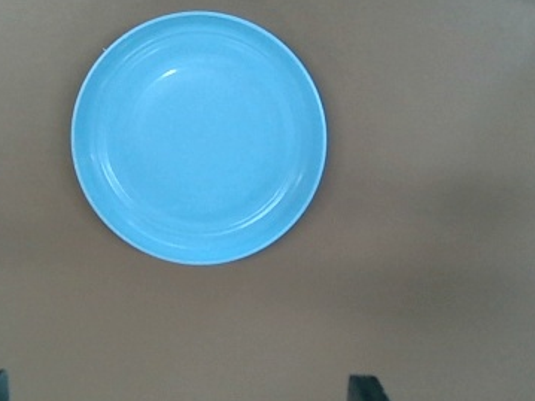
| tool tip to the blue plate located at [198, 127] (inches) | 12.7 |
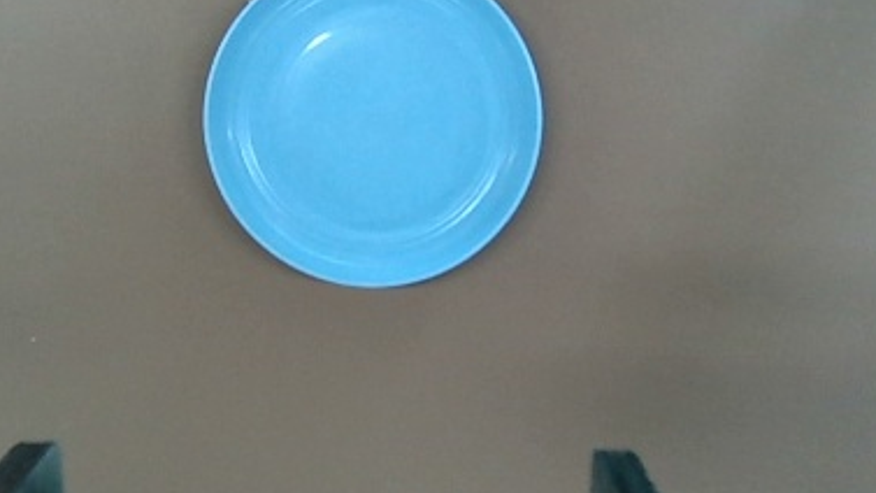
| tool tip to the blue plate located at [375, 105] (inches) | 15.6 |
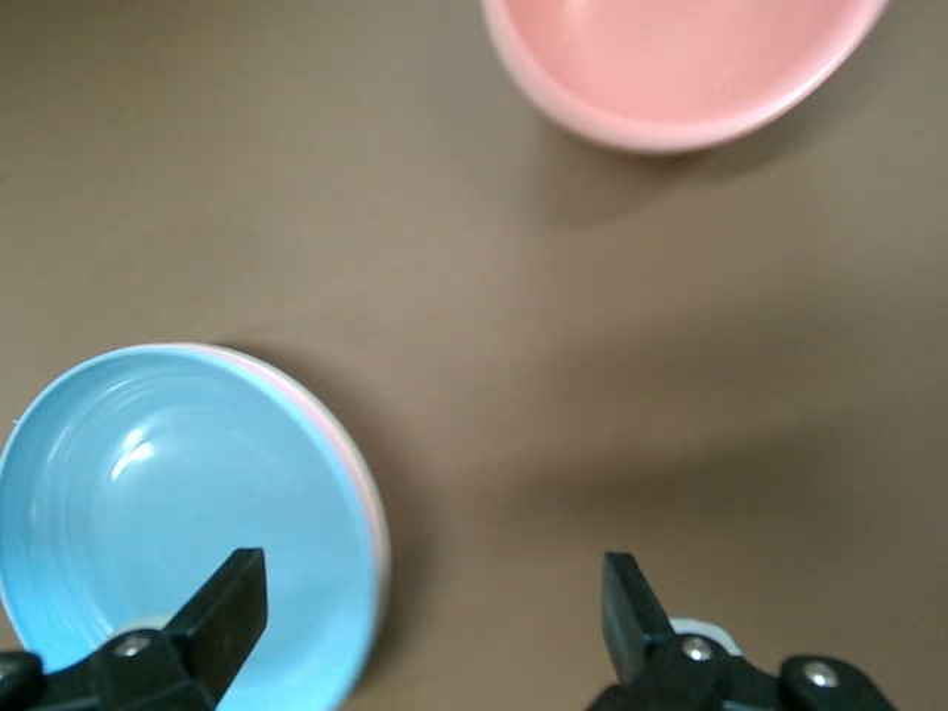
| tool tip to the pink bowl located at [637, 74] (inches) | 8.2 |
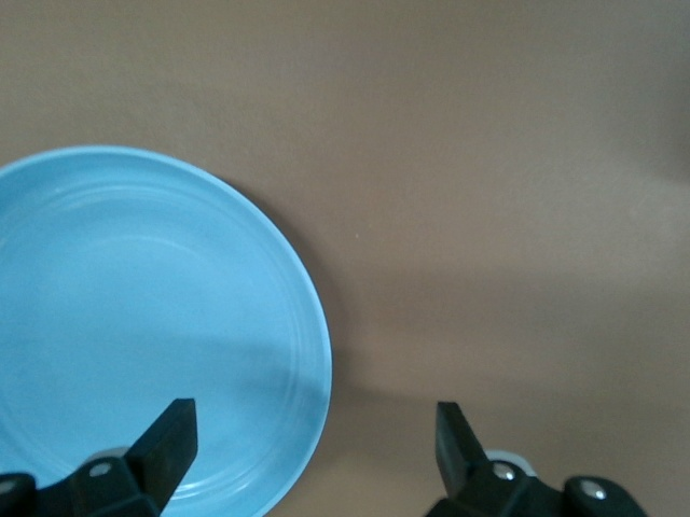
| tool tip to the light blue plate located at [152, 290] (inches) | 4.2 |
